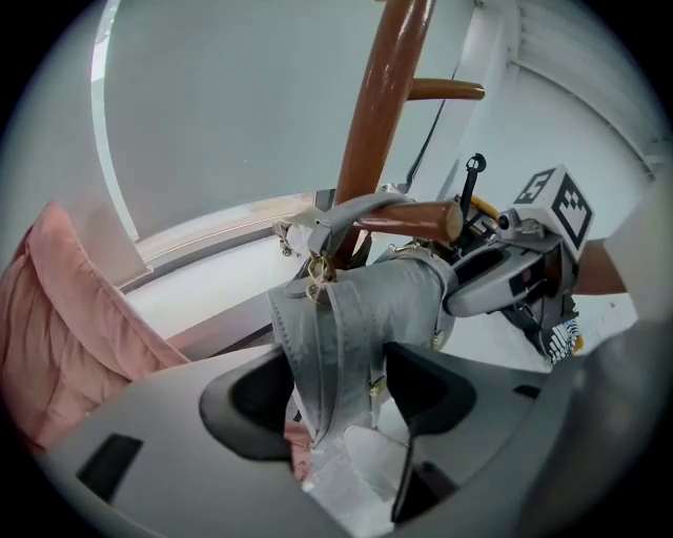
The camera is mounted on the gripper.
| proximity winner the backpack located at [358, 305] vs the surface at [270, 215] | The backpack located at [358, 305] |
| proximity winner the surface at [230, 193] vs the surface at [304, 379] | The surface at [304, 379] |
| proximity winner the surface at [301, 291] vs the surface at [221, 186] | The surface at [301, 291] |
| proximity winner the surface at [268, 280] vs the surface at [416, 188] | The surface at [268, 280] |
